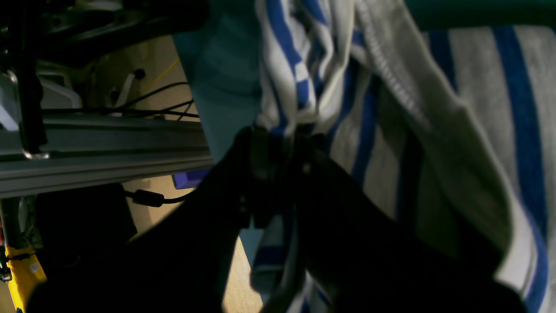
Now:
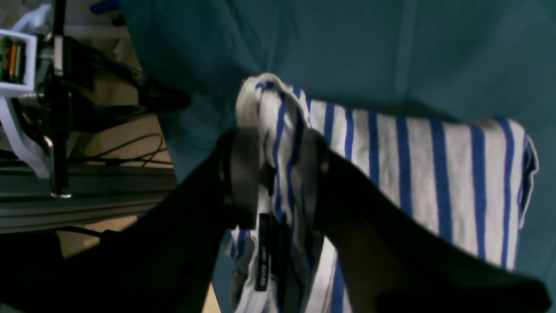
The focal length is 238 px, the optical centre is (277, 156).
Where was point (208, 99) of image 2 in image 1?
[241, 20]
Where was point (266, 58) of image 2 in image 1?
out of view
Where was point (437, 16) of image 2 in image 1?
out of view
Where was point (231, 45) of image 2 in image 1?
out of view
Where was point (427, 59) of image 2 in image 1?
out of view
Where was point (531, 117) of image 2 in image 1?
out of view
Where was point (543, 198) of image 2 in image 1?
out of view
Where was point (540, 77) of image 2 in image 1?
out of view
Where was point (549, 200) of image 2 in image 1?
out of view
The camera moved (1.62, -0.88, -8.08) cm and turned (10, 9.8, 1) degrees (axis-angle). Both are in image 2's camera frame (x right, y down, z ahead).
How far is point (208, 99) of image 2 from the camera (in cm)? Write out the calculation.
Same point in image 1: (241, 20)
Lens distortion: small
With the camera's turn undone = (241, 20) rotated by (-10, -9.8, -1) degrees = (200, 67)
Parallax in y = 67 - 99 = -32 px
Pixels from centre = 67 - 156 = -89 px
Depth = (focal length · move down - pixels from centre · move ahead) / parallax = (238 · (-0.88) - (-89) · (-8.08)) / (-32) = (-209.44 - 719.12) / (-32) = -928.56 / (-32) = 29.0 cm
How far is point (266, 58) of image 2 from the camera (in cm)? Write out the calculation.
Same point in image 1: out of view, so can't triangulate
Estimated depth ≈ 26.4 cm
